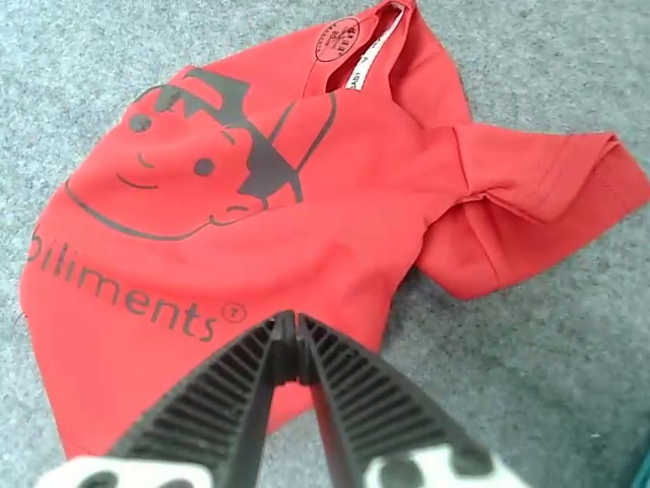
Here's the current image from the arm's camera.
**Question:** Where along the depth axis is the white neck label seen at (368, 61), counting from the camera? Answer in a sentence.
**Answer:** The estimated depth of the white neck label seen at (368, 61) from the camera is 22.2 cm.

**Question:** Where along the depth axis is pixel (620, 323), counting from the camera? Answer in a sentence.
**Answer:** The estimated depth of pixel (620, 323) from the camera is 20.9 cm.

**Question:** Where along the depth axis is pixel (618, 171), counting from the camera? Answer in a sentence.
**Answer:** The estimated depth of pixel (618, 171) from the camera is 21.7 cm.

**Question:** Where along the depth axis is pixel (62, 449), counting from the camera? Answer in a sentence.
**Answer:** The estimated depth of pixel (62, 449) from the camera is 20.8 cm.

**Question:** Where along the depth axis is pixel (551, 436), counting from the camera? Answer in a sentence.
**Answer:** The estimated depth of pixel (551, 436) from the camera is 19.9 cm.

**Question:** Where along the depth axis is pixel (207, 53), counting from the camera? Answer in a sentence.
**Answer:** The estimated depth of pixel (207, 53) from the camera is 24.7 cm.

**Question:** How far would I have to move to get from pixel (476, 365) to the white neck label seen at (368, 61) in a straight line? Answer in a sentence.
**Answer:** The estimated distance from the white neck label seen at (368, 61) to pixel (476, 365) is 15.1 cm.

